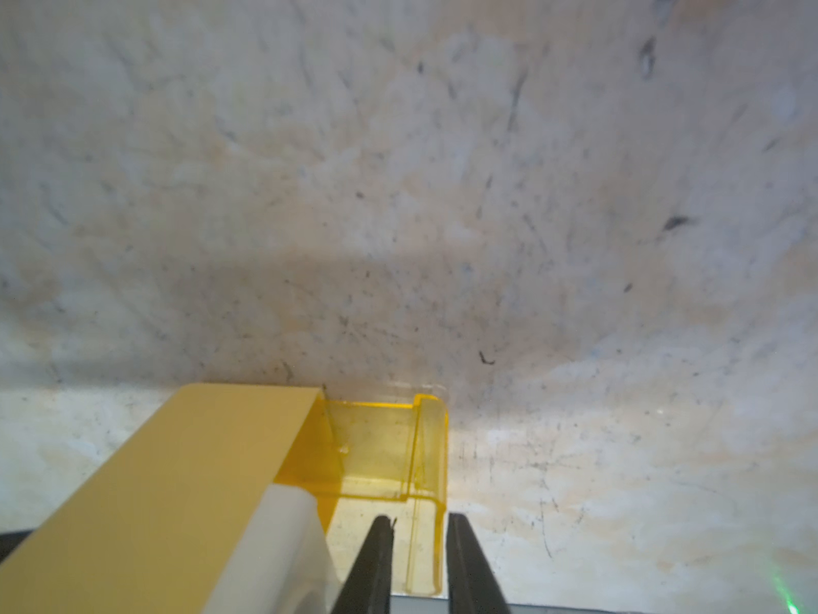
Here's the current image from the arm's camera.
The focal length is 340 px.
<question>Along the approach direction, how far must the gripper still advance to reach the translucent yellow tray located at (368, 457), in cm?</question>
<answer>2.2cm ahead.</answer>
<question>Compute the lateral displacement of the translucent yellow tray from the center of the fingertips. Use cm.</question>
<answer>About 1.9cm to the left, I think.</answer>
